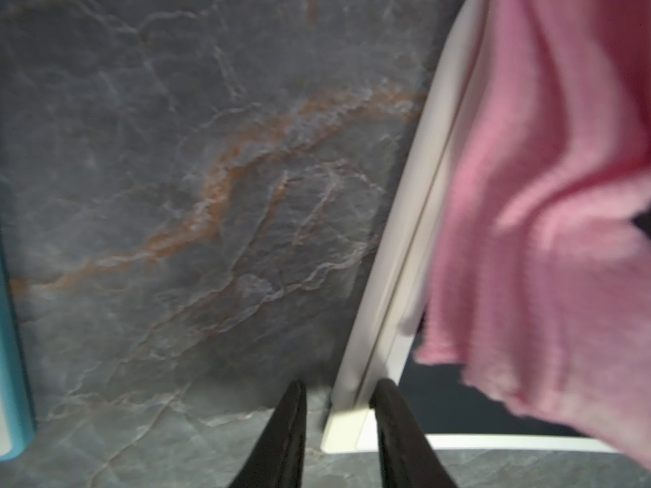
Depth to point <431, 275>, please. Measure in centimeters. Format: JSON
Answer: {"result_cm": 8.4}
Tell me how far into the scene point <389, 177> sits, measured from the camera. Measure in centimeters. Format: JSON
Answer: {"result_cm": 7.7}
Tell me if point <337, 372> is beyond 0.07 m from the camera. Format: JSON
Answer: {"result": true}
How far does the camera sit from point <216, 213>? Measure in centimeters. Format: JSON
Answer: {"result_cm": 7.4}
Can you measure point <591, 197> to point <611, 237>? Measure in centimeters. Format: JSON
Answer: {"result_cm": 1.1}
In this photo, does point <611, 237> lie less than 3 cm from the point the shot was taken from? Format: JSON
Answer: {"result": false}
